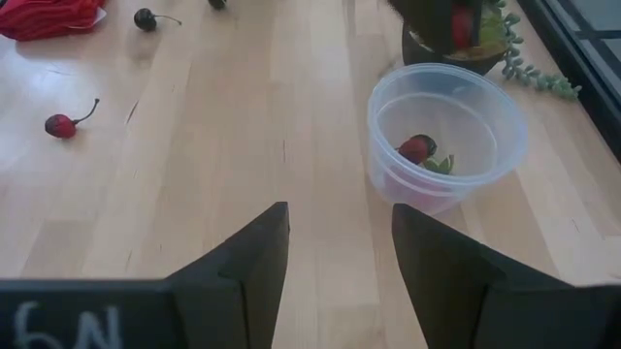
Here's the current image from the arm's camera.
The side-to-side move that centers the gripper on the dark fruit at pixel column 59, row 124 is 253 millimetres to the left.
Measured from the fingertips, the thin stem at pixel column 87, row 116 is 337 millimetres away.
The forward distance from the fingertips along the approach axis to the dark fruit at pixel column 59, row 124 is 208 millimetres.
